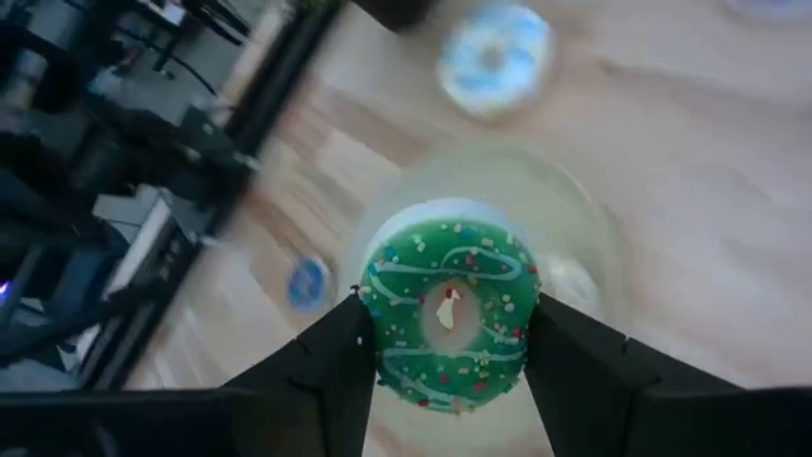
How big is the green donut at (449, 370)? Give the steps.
Actual size ≈ 4.5 cm
Edge pixels: (425, 407), (463, 220)
Size in pixels = √((463 - 425)² + (407 - 220)²) = 191 px
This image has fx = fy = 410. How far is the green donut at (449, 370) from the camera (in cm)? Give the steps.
Distance = focal length × actual size / size in pixels = 410 × 4.5 / 191 = 9.7 cm
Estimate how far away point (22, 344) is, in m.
0.434
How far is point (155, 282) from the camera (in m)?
0.498
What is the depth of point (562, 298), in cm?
22.7
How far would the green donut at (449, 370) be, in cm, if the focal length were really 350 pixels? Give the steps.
Distance = focal length × actual size / size in pixels = 350 × 4.5 / 191 = 8.2 cm
